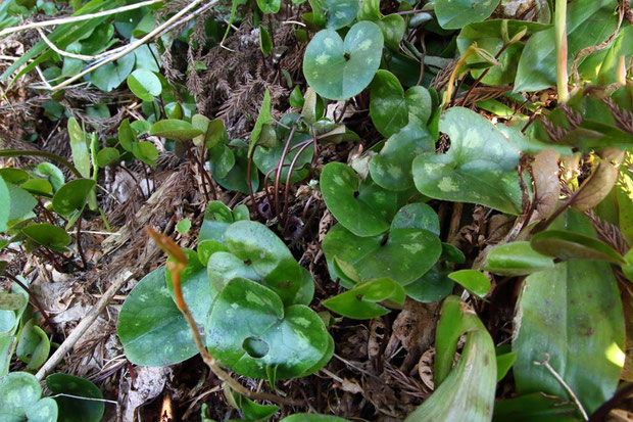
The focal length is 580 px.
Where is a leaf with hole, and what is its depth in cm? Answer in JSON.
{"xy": [263, 332], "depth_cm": 36.5}
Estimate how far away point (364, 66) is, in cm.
44.0
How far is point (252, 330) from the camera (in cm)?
36.3
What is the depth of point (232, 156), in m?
0.494
